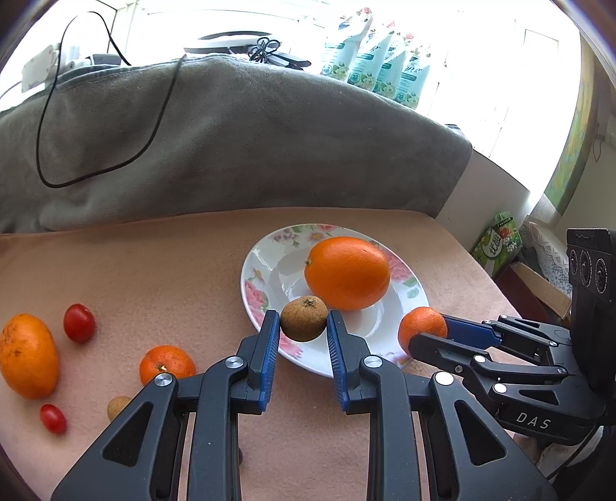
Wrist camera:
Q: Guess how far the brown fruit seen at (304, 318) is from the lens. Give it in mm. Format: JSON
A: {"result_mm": 116}
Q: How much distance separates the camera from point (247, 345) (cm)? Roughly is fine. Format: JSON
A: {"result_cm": 9}
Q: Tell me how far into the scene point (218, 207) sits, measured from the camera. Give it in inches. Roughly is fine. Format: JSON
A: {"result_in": 10}
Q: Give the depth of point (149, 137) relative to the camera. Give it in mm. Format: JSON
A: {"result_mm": 176}
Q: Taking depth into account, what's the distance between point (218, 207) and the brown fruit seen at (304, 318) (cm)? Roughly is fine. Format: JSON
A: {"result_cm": 19}
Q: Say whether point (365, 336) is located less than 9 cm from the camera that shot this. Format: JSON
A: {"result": false}
